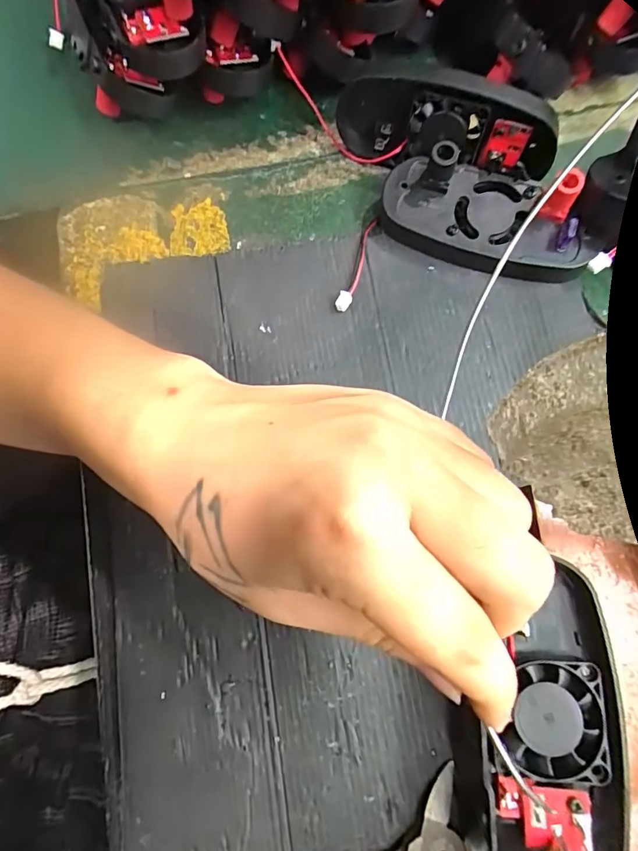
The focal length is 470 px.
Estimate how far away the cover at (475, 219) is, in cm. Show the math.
Edges: (387, 176), (584, 269)
True size ≈ 11.8 cm
Apparent size = √((584 − 387)² + (269 − 176)²) = 218 px
Distance = focal length × true size ÷ apparent size = 470 × 11.8 ÷ 218 = 25.4 cm
